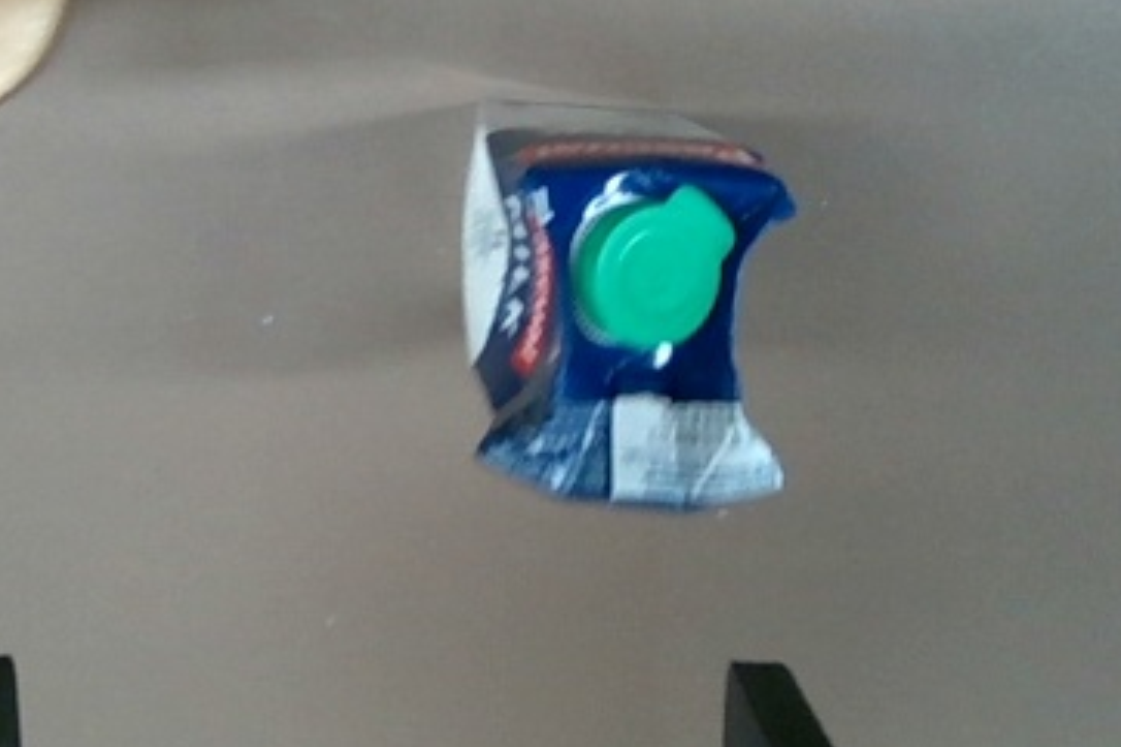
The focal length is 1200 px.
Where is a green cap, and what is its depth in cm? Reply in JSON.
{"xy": [645, 258], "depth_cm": 25.4}
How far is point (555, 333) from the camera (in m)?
0.261
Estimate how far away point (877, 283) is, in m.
0.459
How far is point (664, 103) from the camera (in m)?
0.443
